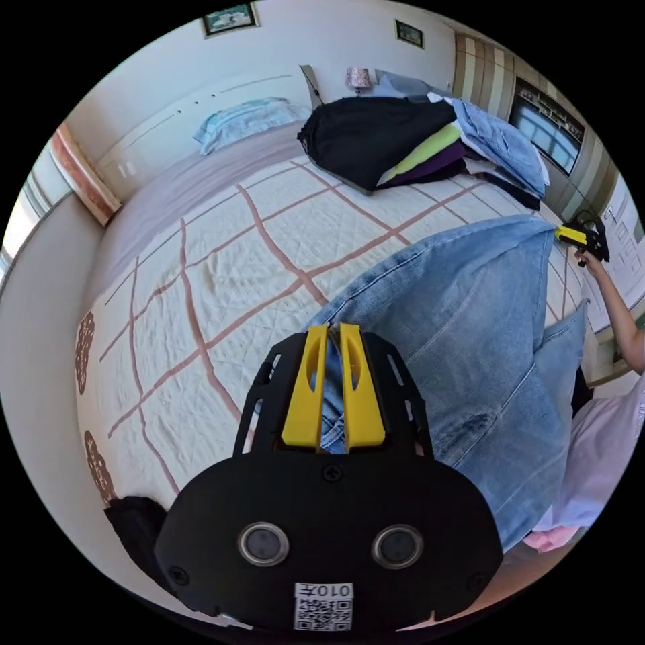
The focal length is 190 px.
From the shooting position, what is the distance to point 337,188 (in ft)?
1.26

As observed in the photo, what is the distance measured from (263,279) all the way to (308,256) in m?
0.09

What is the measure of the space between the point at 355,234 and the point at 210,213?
0.41m

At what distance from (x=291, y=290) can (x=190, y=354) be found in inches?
7.82

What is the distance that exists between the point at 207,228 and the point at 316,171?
13.36 inches

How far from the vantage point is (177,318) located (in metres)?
0.29

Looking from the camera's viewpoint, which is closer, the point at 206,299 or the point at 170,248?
the point at 206,299

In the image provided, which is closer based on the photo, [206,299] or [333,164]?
[206,299]

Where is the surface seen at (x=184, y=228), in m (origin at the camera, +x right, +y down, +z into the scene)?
(-0.395, -0.280, 0.399)

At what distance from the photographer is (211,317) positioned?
0.28 meters

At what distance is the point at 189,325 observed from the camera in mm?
280

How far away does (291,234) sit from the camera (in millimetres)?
332

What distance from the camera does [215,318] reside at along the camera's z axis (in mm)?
279

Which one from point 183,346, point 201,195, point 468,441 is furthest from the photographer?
point 201,195

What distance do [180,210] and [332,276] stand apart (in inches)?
24.86

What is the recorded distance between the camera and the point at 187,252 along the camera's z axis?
0.35 metres

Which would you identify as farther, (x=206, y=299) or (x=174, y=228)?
(x=174, y=228)

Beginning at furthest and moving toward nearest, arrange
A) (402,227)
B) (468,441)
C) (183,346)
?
(402,227) → (183,346) → (468,441)

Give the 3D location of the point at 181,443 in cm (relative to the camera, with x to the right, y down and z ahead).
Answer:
(-22.4, 18.1, 21.0)

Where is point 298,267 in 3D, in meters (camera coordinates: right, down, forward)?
(-0.042, -0.099, 0.299)

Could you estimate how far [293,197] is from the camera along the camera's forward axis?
38.3 centimetres

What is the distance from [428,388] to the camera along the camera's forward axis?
0.21 m

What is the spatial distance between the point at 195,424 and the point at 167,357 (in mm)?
132
